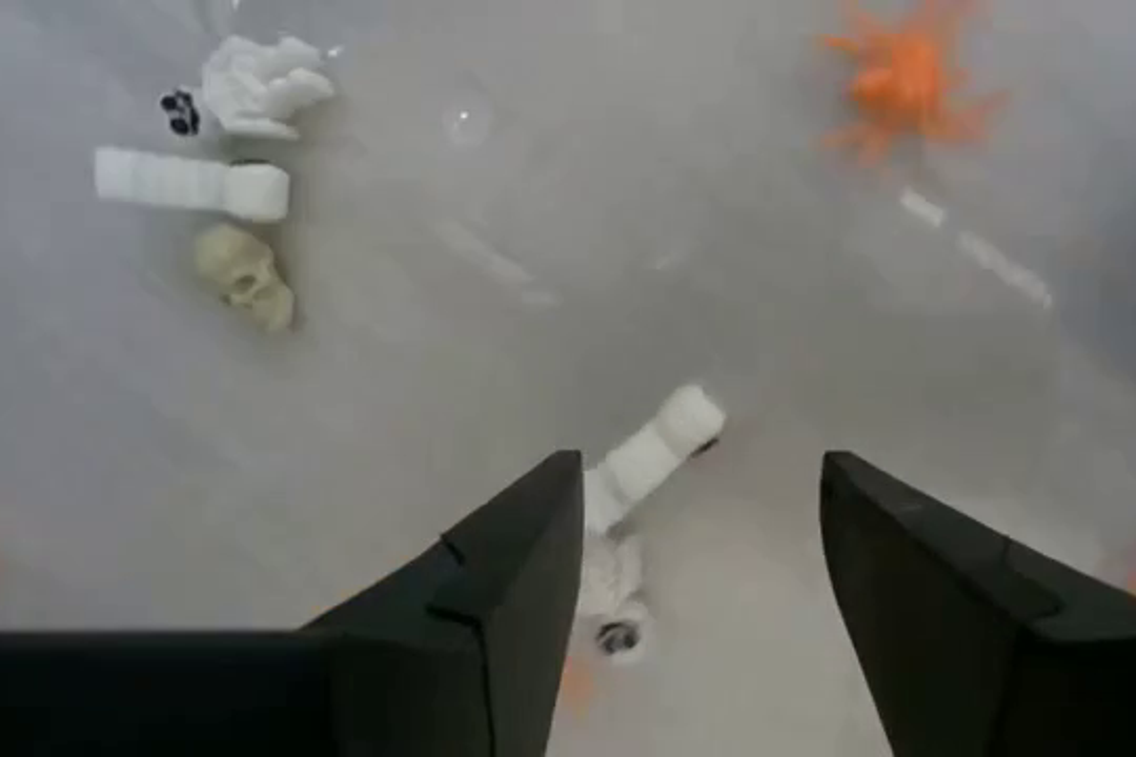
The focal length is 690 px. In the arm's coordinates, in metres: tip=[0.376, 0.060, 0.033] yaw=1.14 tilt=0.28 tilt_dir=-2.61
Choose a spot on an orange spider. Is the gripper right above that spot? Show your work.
Orange spider: pixel (905, 76)
Spot straight below the gripper: (742, 431)
Gap right in the picture ~ 0.029 m
Gap up in the picture ~ 0.069 m
Picture right, in the arm's axes = (cos(yaw), sin(yaw)) = (cos(1.14), sin(1.14)) = (0.418, 0.909)
Picture up, in the arm's axes = (-sin(yaw), cos(yaw)) = (-0.909, 0.418)
Move = gap right * picture right + gap up * picture up = 0.029 * (0.418, 0.909) + 0.069 * (-0.909, 0.418) = (-0.051, 0.055) m
Target = tip + move = (0.376, 0.060) + (-0.051, 0.055) = (0.325, 0.115) m
Distance to move = sqrt((-0.051)**2 + 0.055**2) = 0.075 m
Lined up (within 0.02 m)? 0.075 >= 0.02, so no
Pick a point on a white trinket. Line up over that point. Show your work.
White trinket: pixel (655, 451)
Spot straight below the gripper: (742, 431)
Gap right in the picture ~ -0.018 m
Gap up in the picture ~ -0.006 m
Picture right, in the arm's axes = (cos(yaw), sin(yaw)) = (cos(1.14), sin(1.14)) = (0.418, 0.909)
Picture up, in the arm's axes = (-sin(yaw), cos(yaw)) = (-0.909, 0.418)
Move = gap right * picture right + gap up * picture up = -0.018 * (0.418, 0.909) + (-0.006) * (-0.909, 0.418) = (-0.002, -0.019) m
Target = tip + move = (0.376, 0.060) + (-0.002, -0.019) = (0.374, 0.041) m
Distance to move = sqrt((-0.002)**2 + (-0.019)**2) = 0.019 m
Lined up before the move (within 0.02 m)? 0.019 < 0.02, so yes
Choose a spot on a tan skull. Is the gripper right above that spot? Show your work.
Tan skull: pixel (249, 274)
Spot straight below the gripper: (742, 431)
Gap right in the picture ~ -0.104 m
Gap up in the picture ~ 0.032 m
Picture right, in the arm's axes = (cos(yaw), sin(yaw)) = (cos(1.14), sin(1.14)) = (0.418, 0.909)
Picture up, in the arm's axes = (-sin(yaw), cos(yaw)) = (-0.909, 0.418)
Move = gap right * picture right + gap up * picture up = -0.104 * (0.418, 0.909) + 0.032 * (-0.909, 0.418) = (-0.073, -0.081) m
Target = tip + move = (0.376, 0.060) + (-0.073, -0.081) = (0.303, -0.021) m
Distance to move = sqrt((-0.073)**2 + (-0.081)**2) = 0.109 m
Lined up (within 0.02 m)? 0.109 >= 0.02, so no
